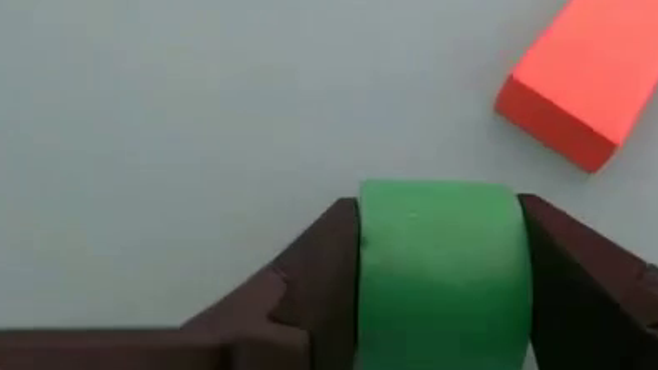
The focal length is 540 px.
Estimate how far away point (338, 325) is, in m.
0.077
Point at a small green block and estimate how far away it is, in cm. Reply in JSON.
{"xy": [445, 274], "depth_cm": 9.3}
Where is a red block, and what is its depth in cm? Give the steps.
Location: (600, 57)
Endpoints: (551, 26), (653, 89)
Span in the image = √((653 − 551)² + (89 − 26)²) = 120 px
Real span ≈ 2.8 cm
Distance = focal length × real span ÷ span in the image = 540 × 2.8 ÷ 120 = 12.6 cm
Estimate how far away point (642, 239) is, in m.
0.123
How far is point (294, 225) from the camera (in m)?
0.115
